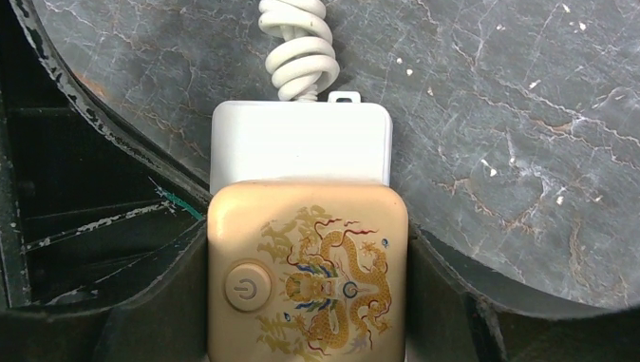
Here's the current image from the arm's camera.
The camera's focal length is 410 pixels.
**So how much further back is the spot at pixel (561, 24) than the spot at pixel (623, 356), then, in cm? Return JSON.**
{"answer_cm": 13.9}

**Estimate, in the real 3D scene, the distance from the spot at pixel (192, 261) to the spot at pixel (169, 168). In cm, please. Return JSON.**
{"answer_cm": 5.3}

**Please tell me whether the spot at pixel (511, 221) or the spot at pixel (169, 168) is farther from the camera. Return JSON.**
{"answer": "spot at pixel (511, 221)"}

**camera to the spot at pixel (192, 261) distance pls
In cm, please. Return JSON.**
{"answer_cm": 10.6}

